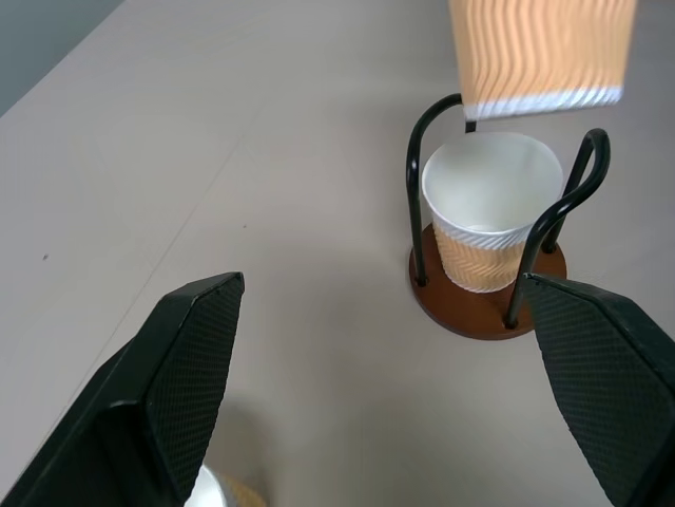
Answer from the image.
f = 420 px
Now determine: the point at (656,473) or the point at (299,163), which is farther from the camera? Tell me briefly.
the point at (299,163)

Could you figure out which of the point at (660,367) and the point at (387,324) is farther away? Tell me briefly.
The point at (387,324), I'd say.

What distance separates the point at (213,256) from the camera? Tell me briefly.
The point at (213,256) sits about 36.1cm away.

depth from camera for the point at (610,364)
Tell me briefly.
Its depth is about 7.1cm.

What distance is the point at (18,279) from the camera at? Tell me briefly.
I'd say 40.2cm.

What distance is there between the point at (18,279) and the point at (660,367)? Tell me briefly.
Around 49.6cm.

